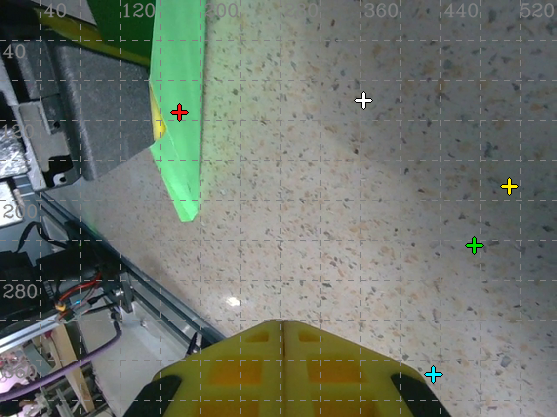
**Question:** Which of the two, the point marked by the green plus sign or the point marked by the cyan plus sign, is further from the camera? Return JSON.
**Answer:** {"answer": "point marked by the cyan plus sign"}

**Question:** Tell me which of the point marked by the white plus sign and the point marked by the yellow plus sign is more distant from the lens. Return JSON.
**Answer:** {"answer": "point marked by the white plus sign"}

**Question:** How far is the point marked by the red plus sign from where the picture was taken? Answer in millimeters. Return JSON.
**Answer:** {"answer_mm": 181}

